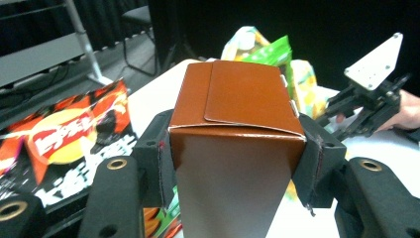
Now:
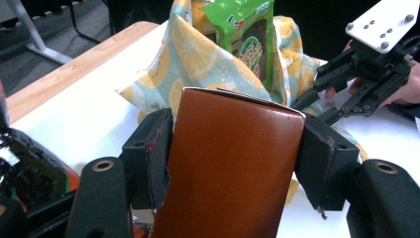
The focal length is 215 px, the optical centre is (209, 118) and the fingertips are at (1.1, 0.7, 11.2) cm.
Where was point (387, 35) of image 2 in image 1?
[372, 78]
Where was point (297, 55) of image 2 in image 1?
[312, 88]
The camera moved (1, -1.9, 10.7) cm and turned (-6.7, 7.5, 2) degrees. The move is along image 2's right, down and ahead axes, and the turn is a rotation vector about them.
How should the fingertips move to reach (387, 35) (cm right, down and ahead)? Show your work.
Same point in image 1: (372, 78)
Lens distortion: small
With the camera's turn undone = (372, 78) rotated by (6.7, -7.5, -2) degrees = (334, 51)
Disparity in x = 334 - 387 = -53 px
Pixels from centre = 334 - 209 = 125 px
Depth = (focal length × move right - pixels from centre × move ahead) / disparity = (215 × 1 - 125 × 10.7) / (-53) = (215 - 1337.5) / (-53) = -1122.5 / (-53) = 21.2 cm
Right of the camera ≈ 17.8 cm
Down from the camera ≈ -8.3 cm
From the fingertips = (right, down, depth) - fingertips = (17.8, -8.3, 21.2) - (1.1, 0.7, 11.2) = (16.7, -9.0, 10.0) cm
Is that point where the fingertips would close? no
